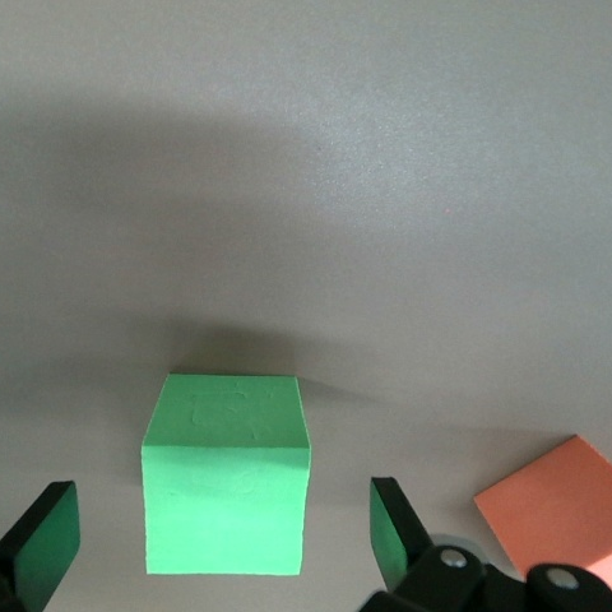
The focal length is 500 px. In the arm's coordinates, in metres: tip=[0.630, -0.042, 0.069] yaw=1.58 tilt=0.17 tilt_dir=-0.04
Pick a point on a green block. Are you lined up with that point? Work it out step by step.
Green block: at (226, 445)
Going straight down, the gripper lands at: (226, 460)
Gap right in the image ≈ 0.000 m
Gap up in the image ≈ 0.005 m
Image right, in the arm's axes = (cos(yaw), sin(yaw)) = (cos(1.58), sin(1.58)) = (-0.009, 1.000)
Image up, in the arm's axes = (-sin(yaw), cos(yaw)) = (-1.000, -0.009)
Move = gap right * image right + gap up * image up = 0.000 * (-0.009, 1.000) + 0.005 * (-1.000, -0.009) = (-0.005, 0.000) m
Target = tip + move = (0.630, -0.042) + (-0.005, 0.000) = (0.625, -0.042) m
Distance to move = sqrt((-0.005)^2 + 0.000^2) = 0.005 m
Lined up (within 0.02 m)? 0.005 < 0.02, so yes
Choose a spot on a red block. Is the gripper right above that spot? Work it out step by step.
Red block: at (566, 509)
Going straight down, the gripper lands at: (226, 460)
Gap right in the image ≈ 0.148 m
Gap up in the image ≈ -0.044 m
Image right, in the arm's axes = (cos(yaw), sin(yaw)) = (cos(1.58), sin(1.58)) = (-0.009, 1.000)
Image up, in the arm's axes = (-sin(yaw), cos(yaw)) = (-1.000, -0.009)
Move = gap right * image right + gap up * image up = 0.148 * (-0.009, 1.000) + (-0.044) * (-1.000, -0.009) = (0.043, 0.148) m
Target = tip + move = (0.630, -0.042) + (0.043, 0.148) = (0.673, 0.106) m
Distance to move = sqrt(0.043^2 + 0.148^2) = 0.154 m
Lined up (within 0.02 m)? 0.154 >= 0.02, so no
